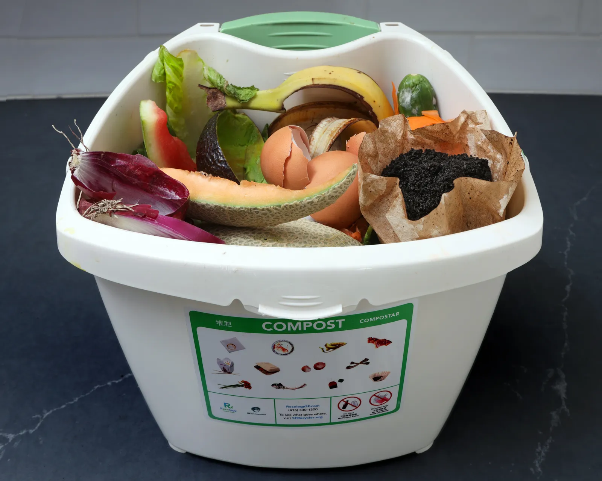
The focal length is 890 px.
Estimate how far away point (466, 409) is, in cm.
56.7
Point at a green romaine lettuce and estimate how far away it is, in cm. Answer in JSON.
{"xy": [183, 94], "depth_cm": 64.2}
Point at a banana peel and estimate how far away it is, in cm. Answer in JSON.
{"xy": [312, 80], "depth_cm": 63.4}
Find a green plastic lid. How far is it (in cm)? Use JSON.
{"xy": [300, 29], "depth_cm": 68.7}
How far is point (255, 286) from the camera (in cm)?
42.9
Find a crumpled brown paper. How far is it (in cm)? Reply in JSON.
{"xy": [452, 203], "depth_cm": 47.2}
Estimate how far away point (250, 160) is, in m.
0.64
